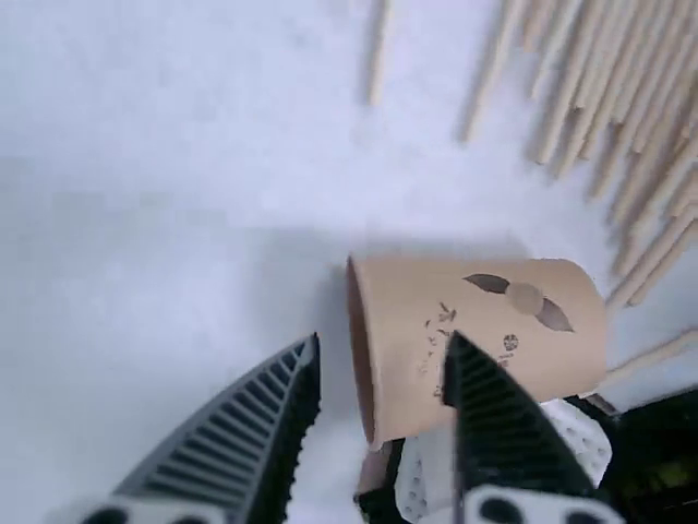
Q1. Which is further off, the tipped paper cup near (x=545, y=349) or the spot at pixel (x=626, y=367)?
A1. The spot at pixel (x=626, y=367) sits farther back.

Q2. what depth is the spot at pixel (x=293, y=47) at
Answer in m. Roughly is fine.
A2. Roughly 0.19 m from the viewpoint.

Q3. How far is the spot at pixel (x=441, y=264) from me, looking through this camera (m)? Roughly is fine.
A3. It's 0.19 m away.

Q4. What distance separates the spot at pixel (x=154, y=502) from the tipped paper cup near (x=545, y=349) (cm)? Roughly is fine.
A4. Close to 14 cm.

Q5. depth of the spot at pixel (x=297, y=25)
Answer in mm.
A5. Looks like 189 mm.

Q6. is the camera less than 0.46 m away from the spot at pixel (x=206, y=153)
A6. yes

